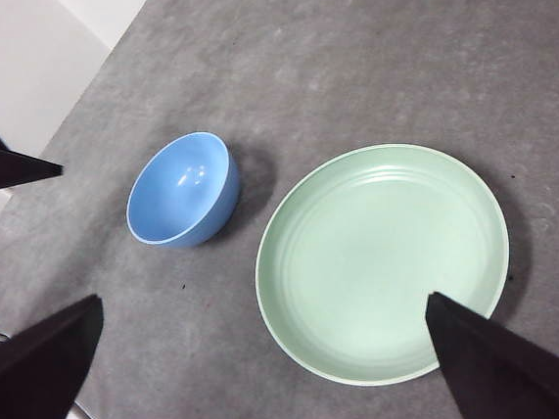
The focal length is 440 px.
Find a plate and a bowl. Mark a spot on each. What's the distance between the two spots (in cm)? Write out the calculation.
Plate: pixel (390, 224), depth ≈ 37.1 cm
Bowl: pixel (185, 192), depth ≈ 51.8 cm
Difference across the image ≈ 20.0 cm
Depth difference = 51.8 - 37.1 = 14.7 cm
Distance = sqrt(difference across the image^2 + depth difference^2) = sqrt(20.0^2 + 14.7^2) = 24.8 cm
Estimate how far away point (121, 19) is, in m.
1.356
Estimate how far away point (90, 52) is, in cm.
145.3
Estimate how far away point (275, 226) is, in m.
0.400
